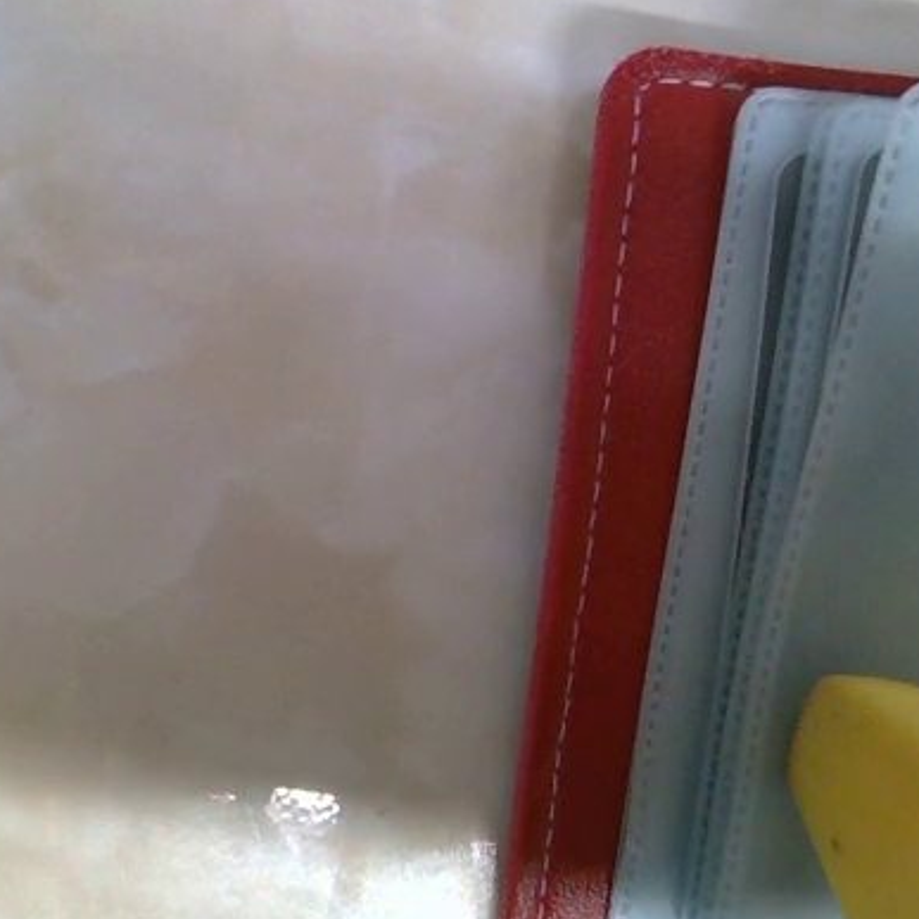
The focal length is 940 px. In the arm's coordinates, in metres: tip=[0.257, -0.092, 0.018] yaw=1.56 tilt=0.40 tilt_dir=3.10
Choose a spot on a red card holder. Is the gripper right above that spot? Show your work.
Red card holder: at (670, 100)
Going straight down, the gripper lands at: (338, 681)
Gap right in the picture ≈ 0.032 m
Gap up in the picture ≈ 0.061 m
Picture right, in the arm's axes = (cos(yaw), sin(yaw)) = (cos(1.56), sin(1.56)) = (0.011, 1.000)
Picture up, in the arm's axes = (-sin(yaw), cos(yaw)) = (-1.000, 0.011)
Move = gap right × picture right + gap up × picture up = 0.032 × (0.011, 1.000) + 0.061 × (-1.000, 0.011) = (-0.061, 0.033) m
New position = tip + move = (0.257, -0.092) + (-0.061, 0.033) = (0.196, -0.059) m
Distance to move = √((-0.061)² + 0.033²) = 0.069 m
Lined up (within 0.02 m)? 0.069 ≥ 0.02, so no
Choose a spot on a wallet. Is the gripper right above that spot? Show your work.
Wallet: at (834, 450)
Going straight down, the gripper lands at: (338, 681)
Gap right in the picture ≈ 0.047 m
Gap up in the picture ≈ 0.028 m
Picture right, in the arm's axes = (cos(yaw), sin(yaw)) = (cos(1.56), sin(1.56)) = (0.011, 1.000)
Picture up, in the arm's axes = (-sin(yaw), cos(yaw)) = (-1.000, 0.011)
Move = gap right × picture right + gap up × picture up = 0.047 × (0.011, 1.000) + 0.028 × (-1.000, 0.011) = (-0.027, 0.047) m
New position = tip + move = (0.257, -0.092) + (-0.027, 0.047) = (0.230, -0.045) m
Distance to move = √((-0.027)² + 0.047²) = 0.054 m
Lined up (within 0.02 m)? 0.054 ≥ 0.02, so no
